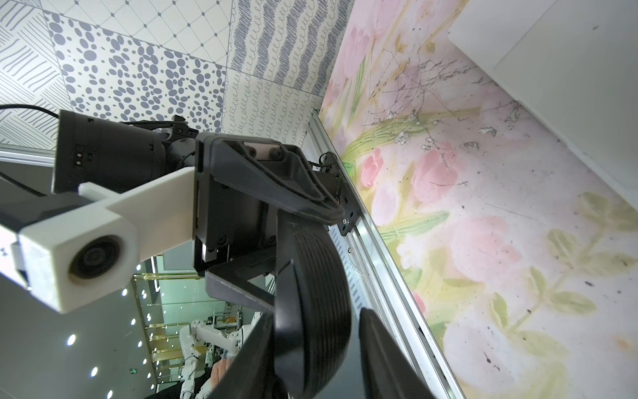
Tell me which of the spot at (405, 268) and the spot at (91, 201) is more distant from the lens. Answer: The spot at (405, 268) is further.
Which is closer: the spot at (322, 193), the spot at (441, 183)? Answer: The spot at (322, 193), by the look of it.
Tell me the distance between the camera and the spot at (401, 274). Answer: 30.7 cm, roughly.
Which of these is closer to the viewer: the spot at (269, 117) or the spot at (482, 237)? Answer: The spot at (482, 237) sits closer.
